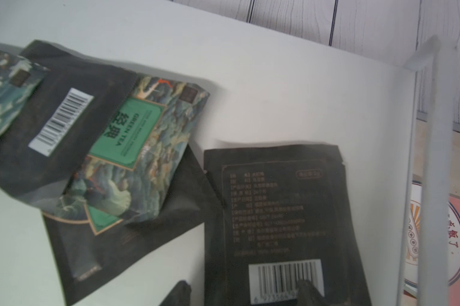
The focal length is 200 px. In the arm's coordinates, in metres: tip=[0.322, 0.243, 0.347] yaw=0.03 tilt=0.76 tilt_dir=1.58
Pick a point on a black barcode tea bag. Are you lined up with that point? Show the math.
Black barcode tea bag: pixel (282, 239)
Spot straight below the gripper: (246, 285)
Error right in the image ≈ 0.018 m
Error up in the image ≈ 0.020 m
Image right, in the arm's axes = (cos(yaw), sin(yaw)) = (cos(0.03), sin(0.03)) = (1.000, 0.030)
Image up, in the arm's axes = (-sin(yaw), cos(yaw)) = (-0.030, 1.000)
Move = error right × image right + error up × image up = 0.018 × (1.000, 0.030) + 0.020 × (-0.030, 1.000) = (0.017, 0.021) m
Goal = tip + move = (0.322, 0.243) + (0.017, 0.021) = (0.339, 0.264) m
Length of the move = √(0.017² + 0.021²) = 0.027 m
Lined up (within 0.02 m)? 0.027 ≥ 0.02, so no
